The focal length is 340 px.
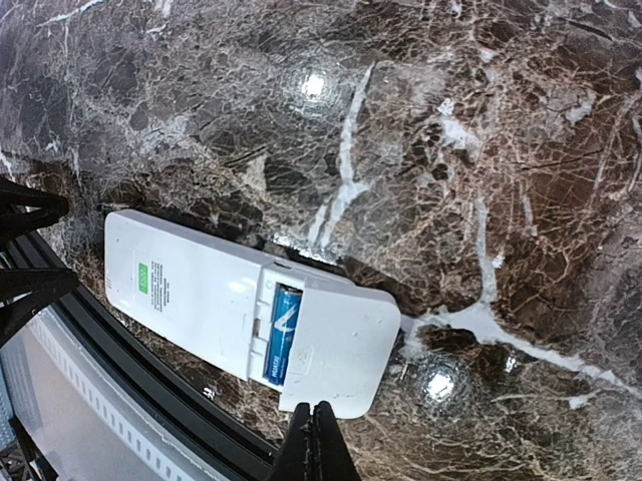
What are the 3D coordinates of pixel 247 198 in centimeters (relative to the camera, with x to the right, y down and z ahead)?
(-2.7, -1.8, 14.2)

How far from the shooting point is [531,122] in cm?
9.4

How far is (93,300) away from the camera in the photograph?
0.683 ft

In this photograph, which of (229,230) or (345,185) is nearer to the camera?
(345,185)

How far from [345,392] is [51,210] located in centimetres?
20.2

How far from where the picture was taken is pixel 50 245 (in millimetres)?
230

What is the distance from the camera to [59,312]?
0.239 meters

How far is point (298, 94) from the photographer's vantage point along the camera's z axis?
125mm

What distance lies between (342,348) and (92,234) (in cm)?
18.1

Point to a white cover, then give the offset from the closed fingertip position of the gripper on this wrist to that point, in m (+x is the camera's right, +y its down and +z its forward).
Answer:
(341, 346), offset (0.010, -0.016, 0.021)

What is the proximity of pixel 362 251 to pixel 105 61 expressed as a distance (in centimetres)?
19.8

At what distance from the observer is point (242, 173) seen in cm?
14.1

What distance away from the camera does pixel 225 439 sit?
0.174 meters

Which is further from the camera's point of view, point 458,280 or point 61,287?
point 61,287

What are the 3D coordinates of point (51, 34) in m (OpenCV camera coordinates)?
(-0.231, -0.184, 0.205)

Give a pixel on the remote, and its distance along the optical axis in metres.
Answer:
(192, 291), 0.139 metres

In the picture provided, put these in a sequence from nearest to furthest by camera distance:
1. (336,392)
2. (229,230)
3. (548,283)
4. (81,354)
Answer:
(548,283)
(336,392)
(229,230)
(81,354)

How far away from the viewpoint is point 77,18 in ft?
0.607

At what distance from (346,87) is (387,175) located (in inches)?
1.43
